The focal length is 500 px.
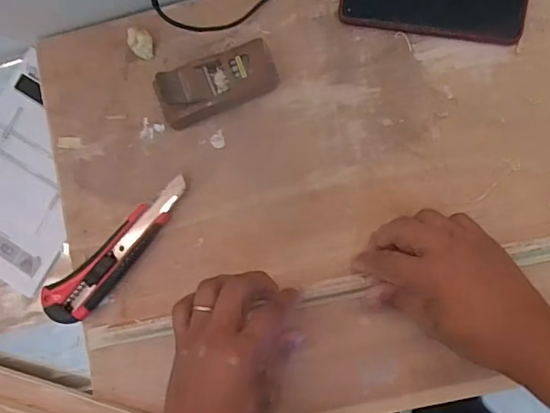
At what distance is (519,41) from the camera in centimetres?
43.8

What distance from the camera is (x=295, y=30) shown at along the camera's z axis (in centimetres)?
46.2

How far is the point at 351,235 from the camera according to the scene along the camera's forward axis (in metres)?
0.440

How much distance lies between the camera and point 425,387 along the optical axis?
0.429 m

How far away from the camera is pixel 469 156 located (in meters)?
0.439

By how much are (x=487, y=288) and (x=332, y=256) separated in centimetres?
13.6

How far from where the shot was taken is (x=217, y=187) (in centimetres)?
45.9

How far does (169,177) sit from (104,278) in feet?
0.350

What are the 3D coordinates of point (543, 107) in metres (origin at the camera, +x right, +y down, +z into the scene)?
(0.231, -0.085, 0.435)

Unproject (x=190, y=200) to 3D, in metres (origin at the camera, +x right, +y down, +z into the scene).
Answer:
(-0.077, -0.006, 0.460)

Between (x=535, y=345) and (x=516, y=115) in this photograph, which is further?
(x=516, y=115)

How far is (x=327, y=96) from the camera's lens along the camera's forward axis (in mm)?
457

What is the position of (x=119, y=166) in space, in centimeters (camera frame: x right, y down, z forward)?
(-14.5, -3.7, 47.0)

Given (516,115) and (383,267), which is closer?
(383,267)

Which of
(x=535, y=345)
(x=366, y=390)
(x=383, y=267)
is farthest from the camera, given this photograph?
(x=366, y=390)

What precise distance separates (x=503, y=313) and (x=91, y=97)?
1.295 feet

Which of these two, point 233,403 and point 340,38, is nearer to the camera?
point 233,403

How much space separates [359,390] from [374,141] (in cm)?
21.8

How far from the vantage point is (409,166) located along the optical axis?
0.446m

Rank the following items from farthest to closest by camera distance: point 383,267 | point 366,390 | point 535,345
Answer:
point 366,390
point 383,267
point 535,345

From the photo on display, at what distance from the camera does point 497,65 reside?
0.440 meters

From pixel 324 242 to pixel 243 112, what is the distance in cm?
14.0

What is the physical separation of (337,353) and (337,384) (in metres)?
0.027
